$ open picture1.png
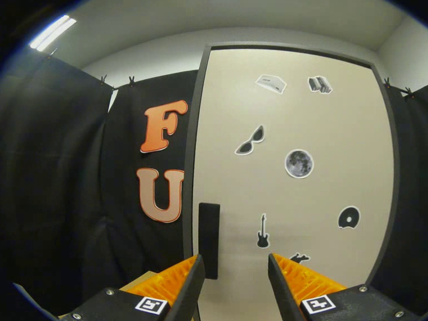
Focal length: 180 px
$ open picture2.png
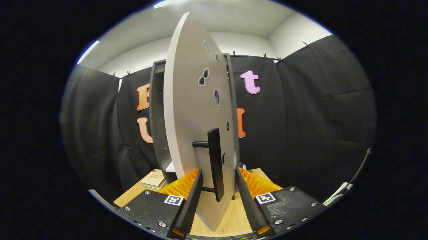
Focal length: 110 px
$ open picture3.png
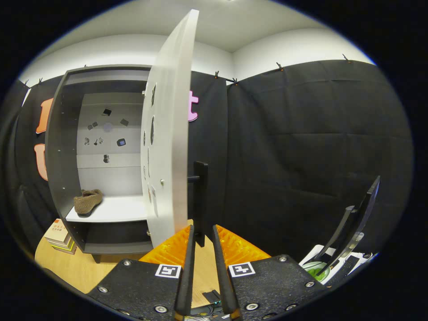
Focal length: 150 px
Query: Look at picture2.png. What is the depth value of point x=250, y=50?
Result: 906 millimeters
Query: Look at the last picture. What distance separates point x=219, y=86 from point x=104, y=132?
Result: 887 millimeters
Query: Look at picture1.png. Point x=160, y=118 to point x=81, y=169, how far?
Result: 497 millimeters
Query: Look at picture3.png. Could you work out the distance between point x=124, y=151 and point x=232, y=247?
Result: 705 millimeters
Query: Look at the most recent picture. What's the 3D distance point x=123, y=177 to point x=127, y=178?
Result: 20 millimeters
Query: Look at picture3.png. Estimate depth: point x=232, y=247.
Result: 89 millimeters
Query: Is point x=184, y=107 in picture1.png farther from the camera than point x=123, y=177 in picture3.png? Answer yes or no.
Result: Yes
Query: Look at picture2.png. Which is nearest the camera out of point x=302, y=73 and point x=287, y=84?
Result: Point x=302, y=73
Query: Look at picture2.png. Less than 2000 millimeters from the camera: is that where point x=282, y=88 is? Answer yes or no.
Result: Yes
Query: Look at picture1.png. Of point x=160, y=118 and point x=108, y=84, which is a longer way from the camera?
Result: Point x=108, y=84
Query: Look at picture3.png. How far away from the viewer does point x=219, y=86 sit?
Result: 1000 millimeters
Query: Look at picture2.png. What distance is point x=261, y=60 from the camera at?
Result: 845 millimeters
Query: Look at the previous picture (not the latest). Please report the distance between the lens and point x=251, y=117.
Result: 901 millimeters
